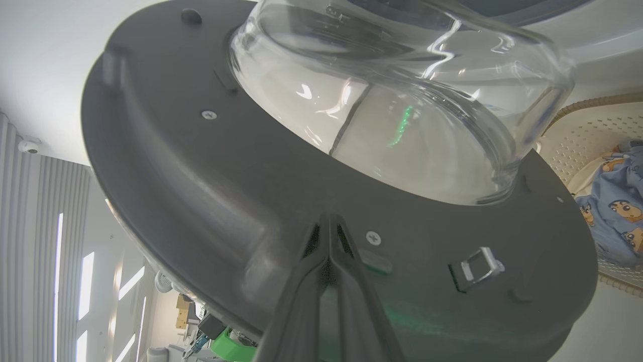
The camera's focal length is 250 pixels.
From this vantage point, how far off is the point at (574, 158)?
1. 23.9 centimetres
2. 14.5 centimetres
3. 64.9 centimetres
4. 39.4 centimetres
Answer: 4. 39.4 centimetres
